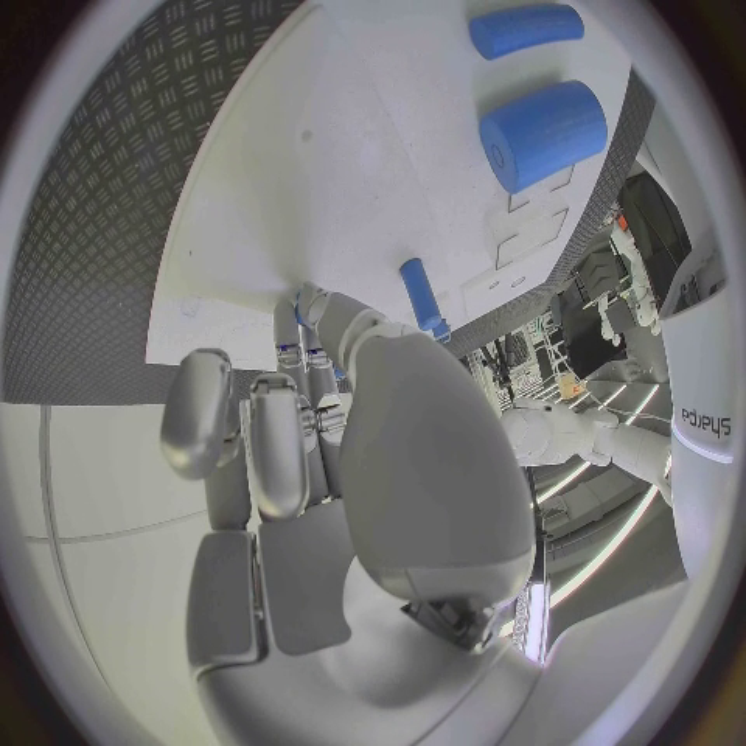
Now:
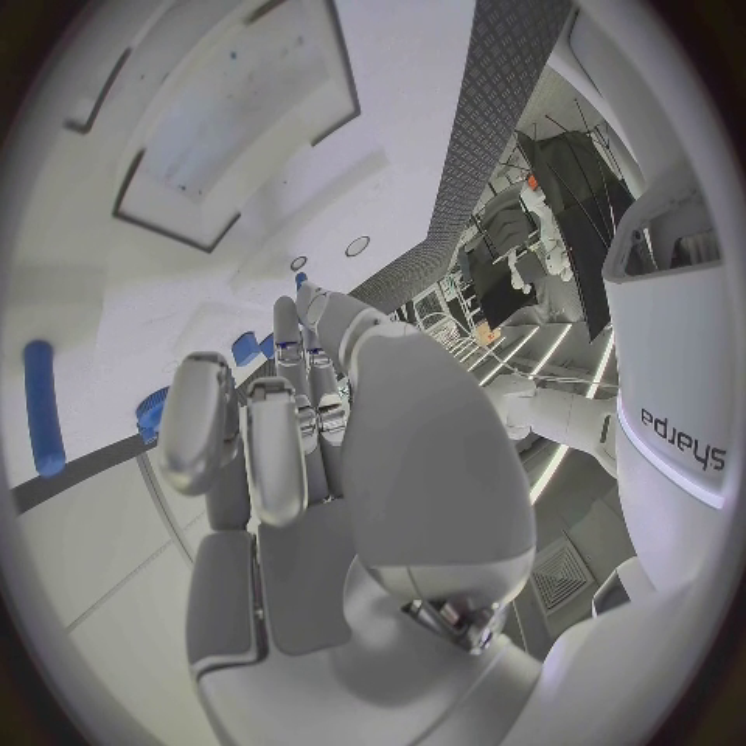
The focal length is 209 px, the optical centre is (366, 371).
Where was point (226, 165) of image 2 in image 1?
[505, 210]
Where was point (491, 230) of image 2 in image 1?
[583, 273]
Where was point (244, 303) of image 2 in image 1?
[456, 288]
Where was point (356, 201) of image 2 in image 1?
[531, 244]
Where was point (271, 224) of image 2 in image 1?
[499, 245]
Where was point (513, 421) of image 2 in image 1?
[599, 449]
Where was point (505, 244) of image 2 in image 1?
[597, 289]
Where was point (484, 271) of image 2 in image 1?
[573, 315]
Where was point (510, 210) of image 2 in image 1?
[602, 253]
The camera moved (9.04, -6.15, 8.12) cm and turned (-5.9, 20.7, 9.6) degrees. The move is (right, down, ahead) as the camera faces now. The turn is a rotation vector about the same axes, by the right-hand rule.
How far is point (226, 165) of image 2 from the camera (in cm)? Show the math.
Match in image 1: (505, 210)
Lens distortion: too large to triangulate
Depth by eye ≈ 5.2 cm
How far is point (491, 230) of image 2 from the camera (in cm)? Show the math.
Match in image 1: (583, 273)
Lens distortion: too large to triangulate
Depth by eye ≈ 122.4 cm
